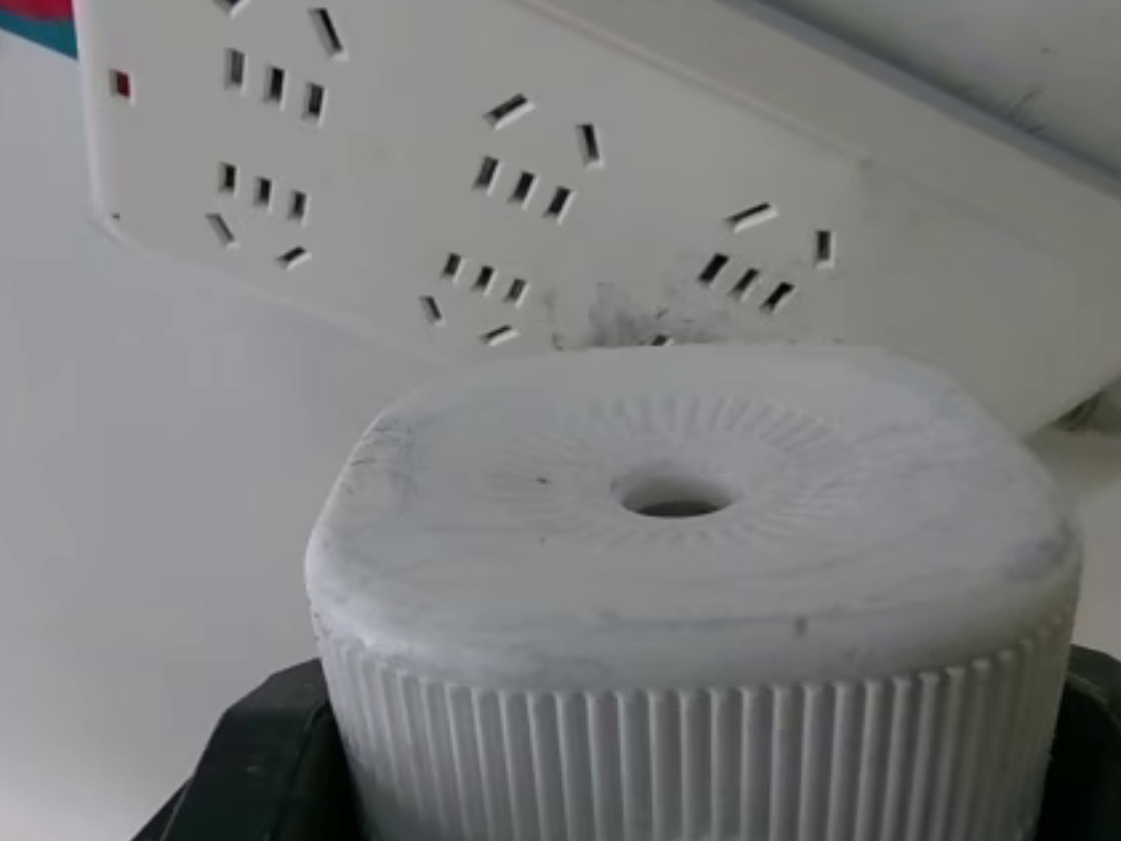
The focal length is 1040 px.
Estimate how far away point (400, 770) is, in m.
0.07
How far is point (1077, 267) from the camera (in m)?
0.16
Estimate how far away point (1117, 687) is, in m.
0.08
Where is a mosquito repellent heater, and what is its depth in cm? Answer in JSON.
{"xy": [688, 709], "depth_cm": 6.4}
